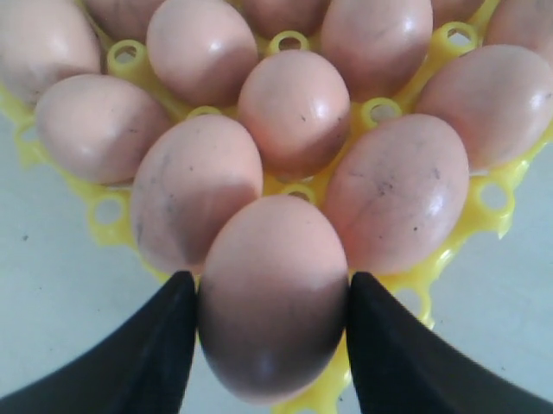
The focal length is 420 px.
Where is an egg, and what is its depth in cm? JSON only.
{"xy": [271, 335], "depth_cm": 10.1}
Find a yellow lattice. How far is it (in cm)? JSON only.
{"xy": [484, 212], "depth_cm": 15.1}
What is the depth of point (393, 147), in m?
0.135
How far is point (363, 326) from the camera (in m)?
0.102
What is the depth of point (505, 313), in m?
0.185
